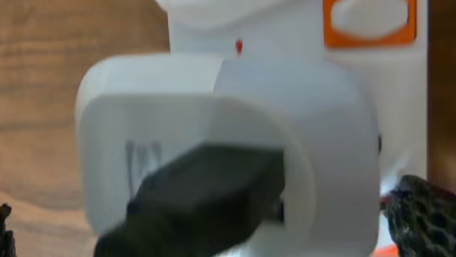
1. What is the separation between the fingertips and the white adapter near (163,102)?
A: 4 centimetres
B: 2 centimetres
A
